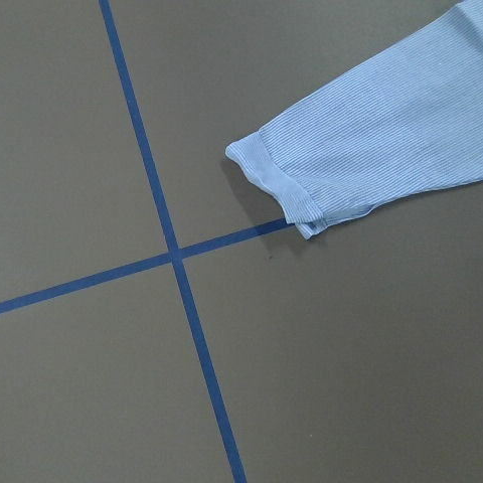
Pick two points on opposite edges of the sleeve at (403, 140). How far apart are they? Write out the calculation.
Real size ≈ 14.3 cm
Edges: (358, 66), (434, 189)
Size in the image = √((434 - 358)² + (189 - 66)²) = 145 px
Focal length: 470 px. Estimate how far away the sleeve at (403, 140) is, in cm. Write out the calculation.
Distance = focal length × real size / size in the image = 470 × 14.3 / 145 = 46.4 cm
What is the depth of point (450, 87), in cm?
45.4
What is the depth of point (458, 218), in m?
0.428
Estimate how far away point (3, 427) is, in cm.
41.8
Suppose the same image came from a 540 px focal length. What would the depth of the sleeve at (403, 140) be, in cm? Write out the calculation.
Distance = focal length × real size / size in the image = 540 × 14.3 / 145 = 53.3 cm
